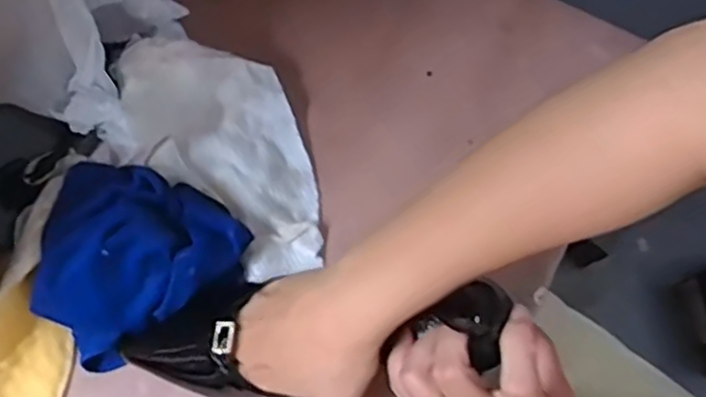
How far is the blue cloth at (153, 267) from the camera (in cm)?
46.0
